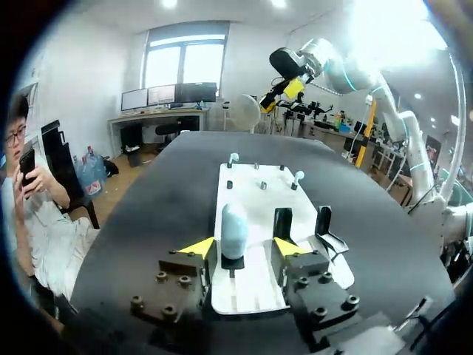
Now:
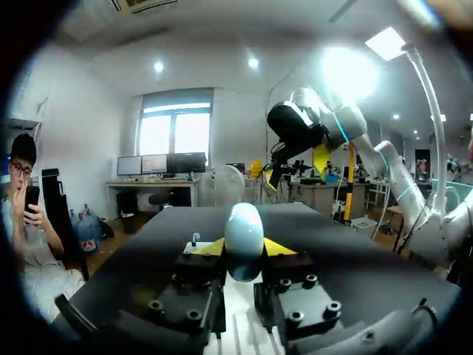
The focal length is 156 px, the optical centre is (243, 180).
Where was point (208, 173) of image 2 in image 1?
[218, 103]
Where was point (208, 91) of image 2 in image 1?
[223, 23]
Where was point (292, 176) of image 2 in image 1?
[306, 116]
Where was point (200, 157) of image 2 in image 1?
[211, 87]
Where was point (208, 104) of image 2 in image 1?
[223, 36]
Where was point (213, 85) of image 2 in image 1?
[229, 18]
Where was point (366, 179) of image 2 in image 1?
[377, 140]
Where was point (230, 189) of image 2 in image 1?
[243, 119]
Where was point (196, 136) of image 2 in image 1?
[208, 66]
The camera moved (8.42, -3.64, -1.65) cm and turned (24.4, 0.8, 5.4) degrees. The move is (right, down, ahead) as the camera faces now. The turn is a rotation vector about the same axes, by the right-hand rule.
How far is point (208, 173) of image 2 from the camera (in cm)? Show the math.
Match in image 1: (218, 103)
Lens distortion: too large to triangulate
Depth ≈ 262.4 cm
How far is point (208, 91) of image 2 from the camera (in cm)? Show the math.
Match in image 1: (223, 23)
Lens distortion: too large to triangulate
Depth ≈ 260.0 cm
